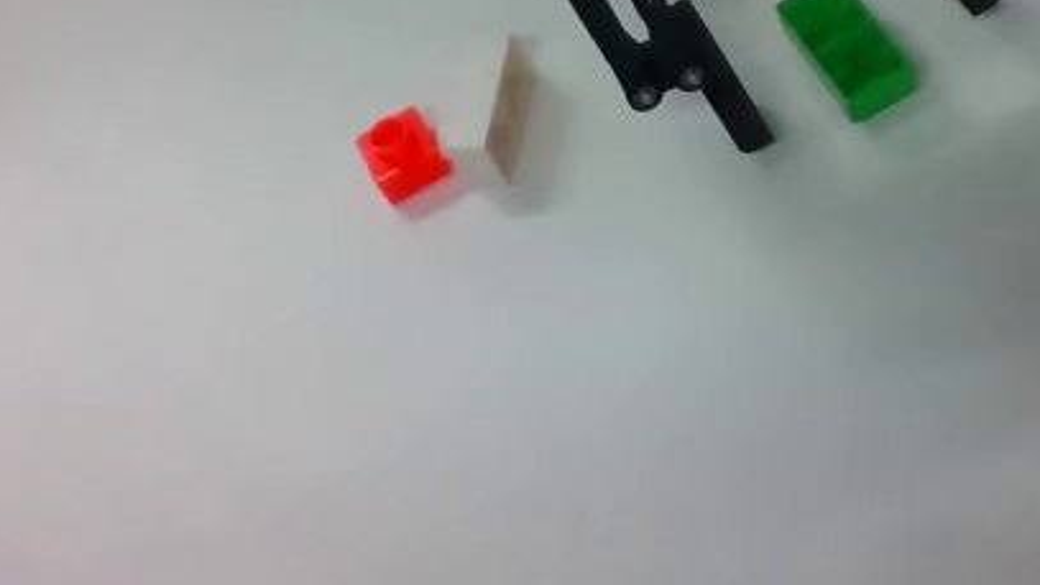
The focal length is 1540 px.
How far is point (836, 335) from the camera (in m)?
0.294
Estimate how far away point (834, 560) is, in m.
0.269
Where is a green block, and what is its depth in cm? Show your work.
Position in the image: (844, 44)
Edge pixels: (819, 68), (880, 22)
Apparent size = √((880 − 819)² + (68 − 22)²) = 76 px
Physical size ≈ 1.6 cm
Depth = focal length × physical size ÷ apparent size = 1540 × 1.6 ÷ 76 = 32.4 cm
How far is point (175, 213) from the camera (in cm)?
35.8
